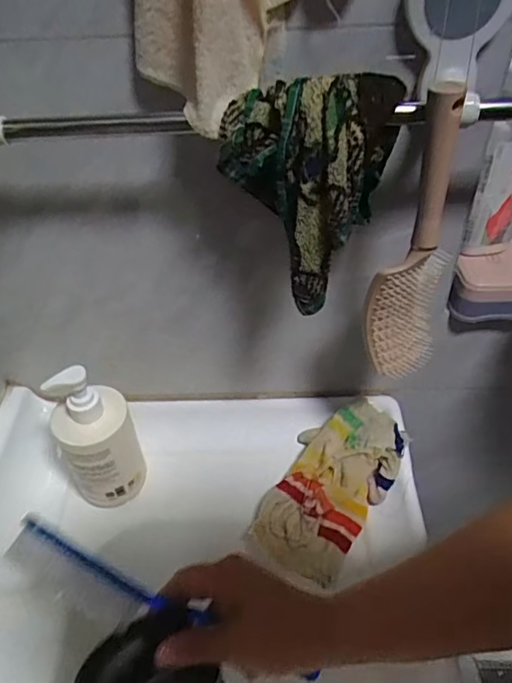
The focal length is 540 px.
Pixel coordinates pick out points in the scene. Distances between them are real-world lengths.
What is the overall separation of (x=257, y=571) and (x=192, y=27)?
0.368 m

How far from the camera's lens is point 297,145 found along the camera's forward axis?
0.367m

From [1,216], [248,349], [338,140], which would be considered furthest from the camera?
[248,349]

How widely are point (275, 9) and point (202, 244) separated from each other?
0.710 feet

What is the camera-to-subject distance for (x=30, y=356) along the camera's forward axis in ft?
2.058

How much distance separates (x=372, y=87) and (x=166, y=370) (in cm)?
40.6

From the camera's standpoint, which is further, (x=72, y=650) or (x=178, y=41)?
(x=72, y=650)

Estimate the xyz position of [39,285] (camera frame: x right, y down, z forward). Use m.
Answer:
(-0.229, -0.060, 0.571)

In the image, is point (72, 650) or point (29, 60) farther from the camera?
point (72, 650)

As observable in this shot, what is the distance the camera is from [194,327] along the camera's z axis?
0.618m

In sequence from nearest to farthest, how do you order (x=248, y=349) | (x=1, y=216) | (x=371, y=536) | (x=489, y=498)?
1. (x=1, y=216)
2. (x=371, y=536)
3. (x=248, y=349)
4. (x=489, y=498)

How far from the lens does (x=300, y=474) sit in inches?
23.90

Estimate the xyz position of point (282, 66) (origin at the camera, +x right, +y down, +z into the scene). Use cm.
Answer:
(2.1, -21.2, 41.5)

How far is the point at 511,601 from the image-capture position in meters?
0.335

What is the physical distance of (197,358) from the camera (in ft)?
2.122

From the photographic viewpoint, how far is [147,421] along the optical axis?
66.0cm

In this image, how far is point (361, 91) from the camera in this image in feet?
1.158

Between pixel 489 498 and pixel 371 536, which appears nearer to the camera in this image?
pixel 371 536

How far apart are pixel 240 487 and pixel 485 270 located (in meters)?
0.376

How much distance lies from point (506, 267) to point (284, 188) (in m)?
0.306

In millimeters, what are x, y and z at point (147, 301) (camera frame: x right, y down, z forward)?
(-119, -44, 593)

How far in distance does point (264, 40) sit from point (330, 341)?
33.5cm

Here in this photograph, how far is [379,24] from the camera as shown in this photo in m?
0.392
